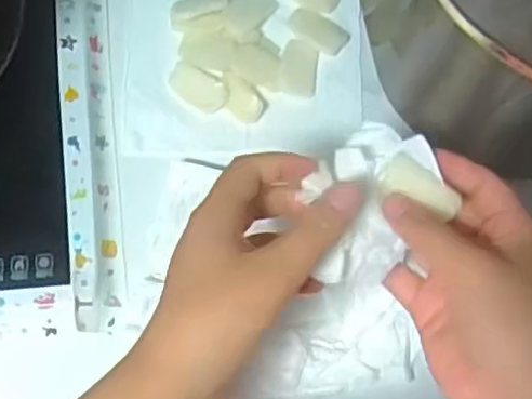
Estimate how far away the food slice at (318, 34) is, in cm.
52.5
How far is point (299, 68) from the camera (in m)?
0.521
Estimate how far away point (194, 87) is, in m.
0.505
